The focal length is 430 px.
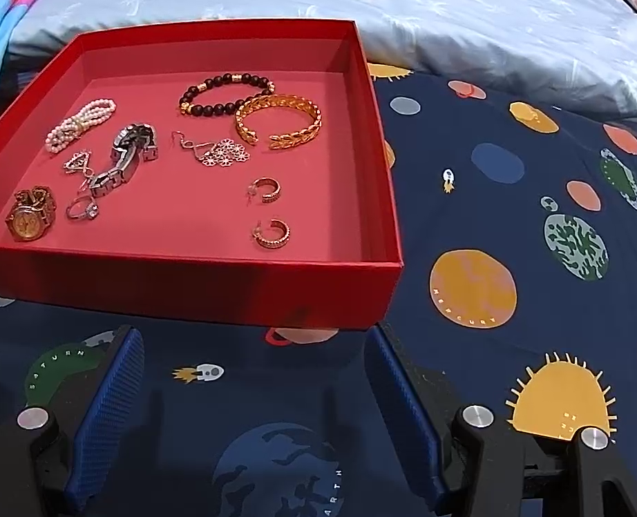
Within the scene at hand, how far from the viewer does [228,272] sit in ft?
0.51

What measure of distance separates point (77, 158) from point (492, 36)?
36.6 centimetres

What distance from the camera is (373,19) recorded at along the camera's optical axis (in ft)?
1.08

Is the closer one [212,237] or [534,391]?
[534,391]

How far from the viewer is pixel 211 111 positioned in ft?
0.94

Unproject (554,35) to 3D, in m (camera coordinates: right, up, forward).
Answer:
(0.271, 0.233, 0.373)

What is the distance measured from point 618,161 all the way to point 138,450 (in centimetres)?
40.1

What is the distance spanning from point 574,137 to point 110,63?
1.334ft

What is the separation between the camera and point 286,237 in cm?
21.9

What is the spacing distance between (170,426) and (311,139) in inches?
7.67

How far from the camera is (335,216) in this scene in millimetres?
235

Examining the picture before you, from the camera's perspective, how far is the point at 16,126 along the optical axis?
0.23m

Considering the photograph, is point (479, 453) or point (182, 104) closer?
point (479, 453)

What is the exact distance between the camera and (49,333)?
0.18 m

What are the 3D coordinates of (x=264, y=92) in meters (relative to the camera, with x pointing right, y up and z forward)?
(-0.038, 0.123, 0.299)

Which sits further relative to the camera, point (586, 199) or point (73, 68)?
point (73, 68)

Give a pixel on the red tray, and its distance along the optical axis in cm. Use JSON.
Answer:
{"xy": [174, 277], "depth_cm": 15.9}

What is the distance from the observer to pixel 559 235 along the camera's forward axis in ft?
0.78
